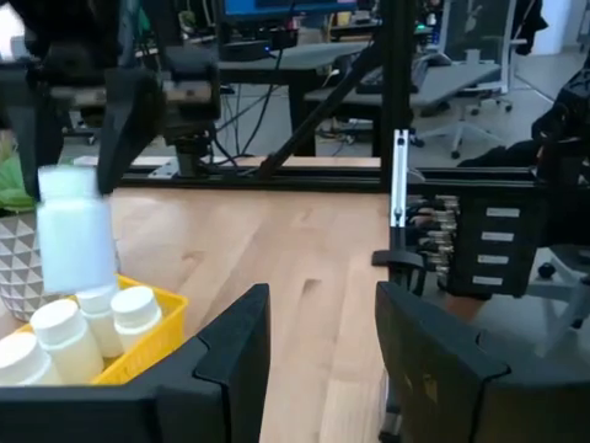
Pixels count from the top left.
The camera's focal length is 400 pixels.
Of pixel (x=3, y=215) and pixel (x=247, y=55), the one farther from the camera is pixel (x=247, y=55).
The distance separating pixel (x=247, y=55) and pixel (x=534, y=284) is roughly 53 inches.
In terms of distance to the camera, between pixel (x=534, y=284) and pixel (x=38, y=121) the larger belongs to pixel (x=534, y=284).
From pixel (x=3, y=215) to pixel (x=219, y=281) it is 9 inches.
